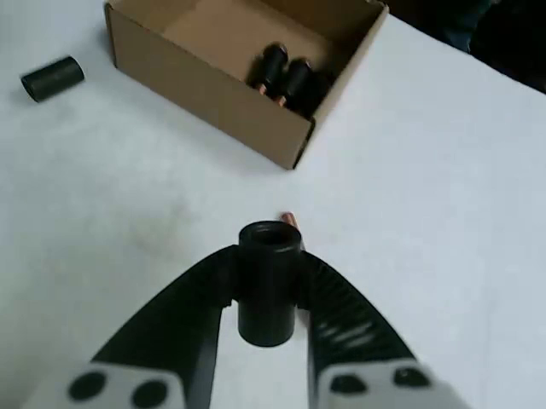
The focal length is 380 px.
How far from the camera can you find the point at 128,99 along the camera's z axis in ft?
0.900

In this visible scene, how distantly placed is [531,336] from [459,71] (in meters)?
0.264

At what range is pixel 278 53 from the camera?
1.071 ft

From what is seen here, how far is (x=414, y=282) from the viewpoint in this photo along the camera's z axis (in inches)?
10.12

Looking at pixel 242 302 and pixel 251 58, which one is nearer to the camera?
pixel 242 302

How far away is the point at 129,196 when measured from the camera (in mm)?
236

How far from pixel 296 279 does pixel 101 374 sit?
67 mm

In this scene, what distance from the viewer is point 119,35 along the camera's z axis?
0.261 m

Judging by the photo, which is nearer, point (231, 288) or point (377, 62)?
point (231, 288)

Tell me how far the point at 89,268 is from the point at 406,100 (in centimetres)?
29.2

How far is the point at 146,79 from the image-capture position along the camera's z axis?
0.280m

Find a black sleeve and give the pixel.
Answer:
(266, 256)

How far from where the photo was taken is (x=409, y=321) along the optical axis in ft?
0.796

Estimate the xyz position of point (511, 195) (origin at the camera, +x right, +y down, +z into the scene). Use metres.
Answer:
(0.195, -0.008, 0.325)

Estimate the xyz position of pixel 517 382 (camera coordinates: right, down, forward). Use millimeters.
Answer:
(149, 112, 241)

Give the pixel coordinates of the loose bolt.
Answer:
(290, 219)

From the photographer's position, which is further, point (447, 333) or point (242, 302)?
point (447, 333)

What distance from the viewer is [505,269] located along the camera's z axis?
283 mm

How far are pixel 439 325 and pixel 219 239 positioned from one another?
15.0 centimetres
